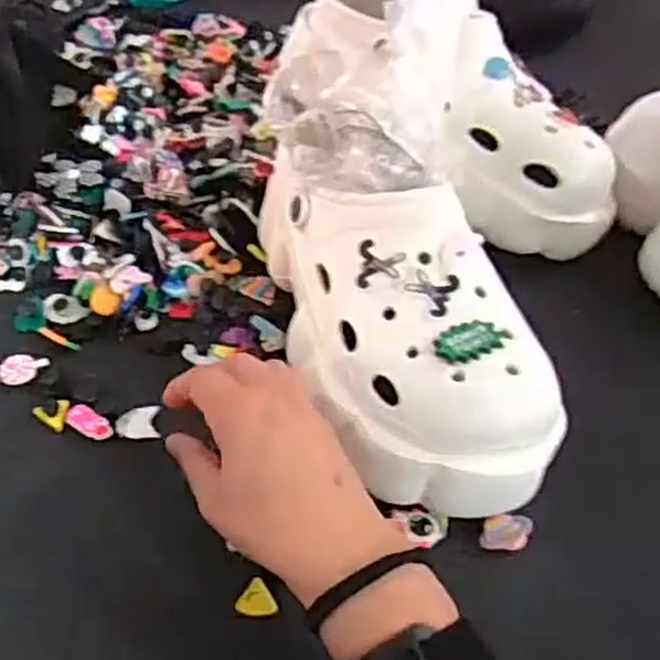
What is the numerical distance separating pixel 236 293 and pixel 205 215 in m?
0.070

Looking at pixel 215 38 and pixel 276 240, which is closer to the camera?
pixel 276 240

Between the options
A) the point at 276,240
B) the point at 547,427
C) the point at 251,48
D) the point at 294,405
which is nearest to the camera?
the point at 294,405

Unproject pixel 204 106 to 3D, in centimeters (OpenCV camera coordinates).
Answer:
(-10.6, -18.2, 66.3)

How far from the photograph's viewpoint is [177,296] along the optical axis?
1.744 feet

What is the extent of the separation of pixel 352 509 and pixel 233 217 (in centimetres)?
28.6

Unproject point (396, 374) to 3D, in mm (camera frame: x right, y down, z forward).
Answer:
(32, 24, 420)

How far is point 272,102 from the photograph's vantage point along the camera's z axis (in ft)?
1.657

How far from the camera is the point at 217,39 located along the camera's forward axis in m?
0.772

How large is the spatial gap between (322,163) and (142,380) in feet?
0.545

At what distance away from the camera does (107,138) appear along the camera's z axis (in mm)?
622

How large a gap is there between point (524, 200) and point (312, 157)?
15.5 cm

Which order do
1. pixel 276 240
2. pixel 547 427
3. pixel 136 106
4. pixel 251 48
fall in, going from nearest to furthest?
pixel 547 427
pixel 276 240
pixel 136 106
pixel 251 48

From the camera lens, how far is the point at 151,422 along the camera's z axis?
0.458 meters

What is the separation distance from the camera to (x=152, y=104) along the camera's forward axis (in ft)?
2.173

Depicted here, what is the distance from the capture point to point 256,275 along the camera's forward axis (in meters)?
0.550

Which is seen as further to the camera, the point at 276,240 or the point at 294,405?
the point at 276,240

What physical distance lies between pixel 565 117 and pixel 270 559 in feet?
1.225

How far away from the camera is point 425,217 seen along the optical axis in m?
0.446

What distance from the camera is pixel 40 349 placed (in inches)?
19.22

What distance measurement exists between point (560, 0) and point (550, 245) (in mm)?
314

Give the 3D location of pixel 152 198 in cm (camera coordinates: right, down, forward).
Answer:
(-13.1, -9.6, 57.6)

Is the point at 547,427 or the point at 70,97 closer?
the point at 547,427
